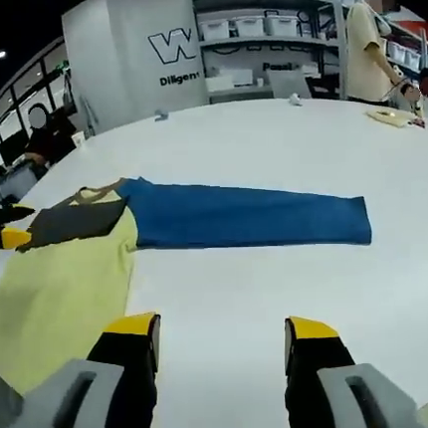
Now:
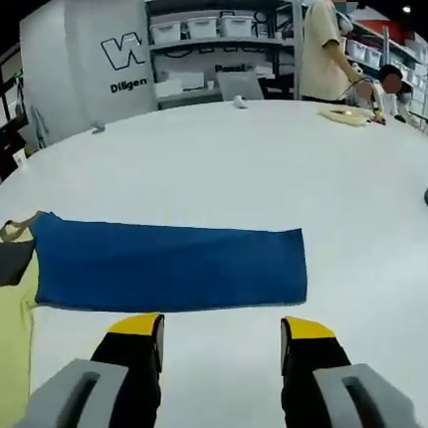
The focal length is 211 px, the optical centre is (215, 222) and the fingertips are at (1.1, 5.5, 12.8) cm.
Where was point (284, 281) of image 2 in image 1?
[353, 228]
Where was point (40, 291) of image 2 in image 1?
[140, 237]
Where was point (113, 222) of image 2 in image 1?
[209, 185]
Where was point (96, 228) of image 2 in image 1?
[191, 190]
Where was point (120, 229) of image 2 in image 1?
[214, 190]
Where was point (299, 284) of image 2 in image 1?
[365, 230]
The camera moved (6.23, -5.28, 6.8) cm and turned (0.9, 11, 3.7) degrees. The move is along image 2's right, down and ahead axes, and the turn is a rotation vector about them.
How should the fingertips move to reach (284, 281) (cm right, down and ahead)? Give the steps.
Same point in image 1: (353, 228)
Lens distortion: significant, but it mostly cancels in the depth
Corrected for the turn = (353, 228) rotated by (-0.9, -11, -3.7) degrees = (301, 224)
Parallax in y = 224 - 281 = -57 px
Pixels from centre = 224 - 222 = 2 px
Depth = (focal length * move down - pixels from centre * move ahead) / parallax = (211 * (-5.28) - 2 * 6.8) / (-57) = (-1114.08 - 13.6) / (-57) = -1127.68 / (-57) = 19.8 cm
Right of the camera ≈ 6.9 cm
Down from the camera ≈ 5.9 cm
From the fingertips = (right, down, depth) - fingertips = (6.9, 5.9, 19.8) - (1.1, 5.5, 12.8) = (5.8, 0.4, 7.0) cm
Between the fingers? no
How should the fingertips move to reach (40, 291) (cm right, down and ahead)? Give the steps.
Same point in image 1: (140, 237)
Lens distortion: too large to triangulate
Estimated depth ≈ 18.1 cm
Right of the camera ≈ -21.4 cm
Down from the camera ≈ 8.3 cm
From the fingertips = (right, down, depth) - fingertips = (-21.4, 8.3, 18.1) - (1.1, 5.5, 12.8) = (-22.5, 2.8, 5.3) cm
Between the fingers? no
